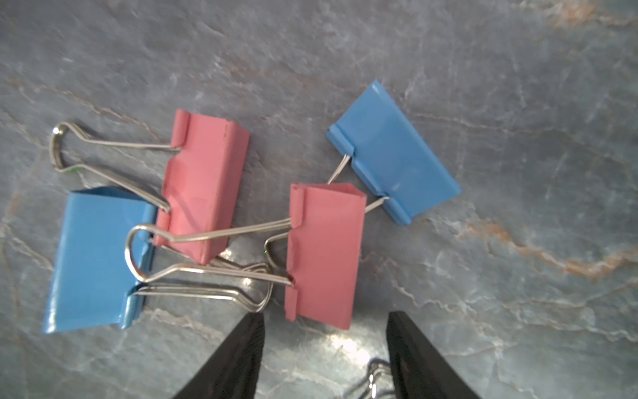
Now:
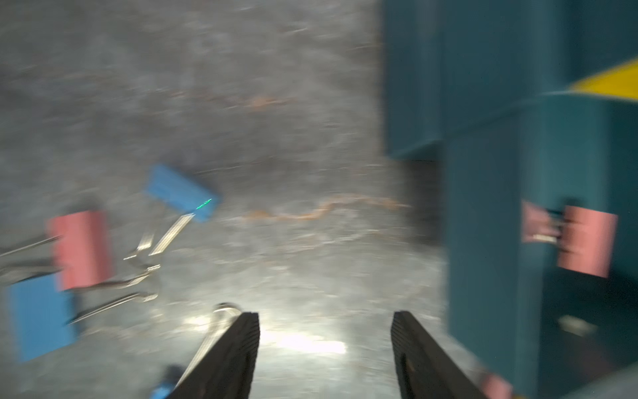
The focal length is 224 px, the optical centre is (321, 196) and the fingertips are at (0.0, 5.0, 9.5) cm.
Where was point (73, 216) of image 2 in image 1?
[206, 121]
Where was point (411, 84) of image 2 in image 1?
out of view
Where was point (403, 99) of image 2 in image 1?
out of view
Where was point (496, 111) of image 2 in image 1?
out of view
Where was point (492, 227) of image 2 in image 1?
out of view
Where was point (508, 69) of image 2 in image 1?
out of view
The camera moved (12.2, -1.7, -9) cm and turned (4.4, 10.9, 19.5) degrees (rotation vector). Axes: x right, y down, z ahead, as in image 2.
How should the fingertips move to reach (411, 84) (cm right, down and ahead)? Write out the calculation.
Same point in image 1: out of view, so can't triangulate
Depth by eye ≈ 19.5 cm
Right of the camera ≈ 7.9 cm
Down from the camera ≈ -9.1 cm
From the fingertips = (right, down, depth) − fingertips = (7.9, -9.1, 19.5) − (0.0, 5.0, 9.5) = (7.9, -14.1, 10.0) cm
Would the fingertips close on that exact spot? no
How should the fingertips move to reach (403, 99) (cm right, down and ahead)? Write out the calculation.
Same point in image 1: out of view, so can't triangulate
Depth by eye ≈ 20.9 cm
Right of the camera ≈ 7.7 cm
Down from the camera ≈ -8.5 cm
From the fingertips = (right, down, depth) − fingertips = (7.7, -8.5, 20.9) − (0.0, 5.0, 9.5) = (7.7, -13.5, 11.4) cm
Would the fingertips close on that exact spot? no
